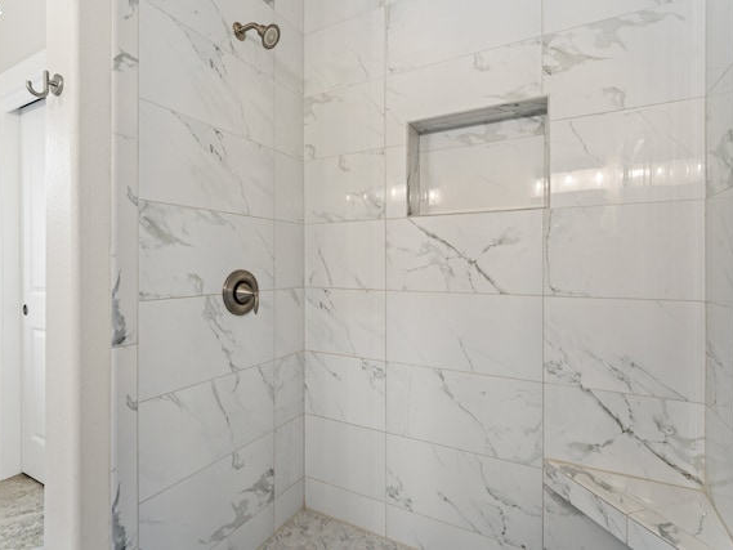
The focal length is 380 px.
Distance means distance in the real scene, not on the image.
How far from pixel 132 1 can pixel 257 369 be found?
3.99ft

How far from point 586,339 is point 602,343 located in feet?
0.14

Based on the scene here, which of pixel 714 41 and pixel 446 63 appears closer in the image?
pixel 714 41

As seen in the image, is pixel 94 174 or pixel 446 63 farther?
pixel 446 63

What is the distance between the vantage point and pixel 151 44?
1085 millimetres

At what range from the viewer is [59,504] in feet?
3.10

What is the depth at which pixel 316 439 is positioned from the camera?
172 cm

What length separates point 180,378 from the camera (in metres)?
1.17

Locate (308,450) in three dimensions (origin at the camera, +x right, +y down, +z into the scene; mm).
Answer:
(-266, 797, 1737)

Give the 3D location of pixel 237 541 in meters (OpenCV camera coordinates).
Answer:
(-0.47, 0.98, 1.39)

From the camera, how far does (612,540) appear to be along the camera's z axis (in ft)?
3.91

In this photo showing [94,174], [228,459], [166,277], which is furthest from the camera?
[228,459]

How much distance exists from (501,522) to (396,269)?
3.16 feet

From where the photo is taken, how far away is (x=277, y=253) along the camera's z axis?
1573 millimetres

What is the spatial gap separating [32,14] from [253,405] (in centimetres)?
213

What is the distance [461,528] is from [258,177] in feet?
4.97

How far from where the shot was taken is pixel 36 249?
2016 millimetres

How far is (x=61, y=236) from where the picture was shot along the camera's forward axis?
3.08ft

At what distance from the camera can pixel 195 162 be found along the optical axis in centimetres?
121

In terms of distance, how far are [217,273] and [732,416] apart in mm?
1476

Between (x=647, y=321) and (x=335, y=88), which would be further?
(x=335, y=88)

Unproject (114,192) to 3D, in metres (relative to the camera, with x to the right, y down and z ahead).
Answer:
(-0.67, -0.22, 0.99)

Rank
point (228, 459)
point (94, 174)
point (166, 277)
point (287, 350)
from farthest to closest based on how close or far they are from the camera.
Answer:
point (287, 350) > point (228, 459) > point (166, 277) > point (94, 174)
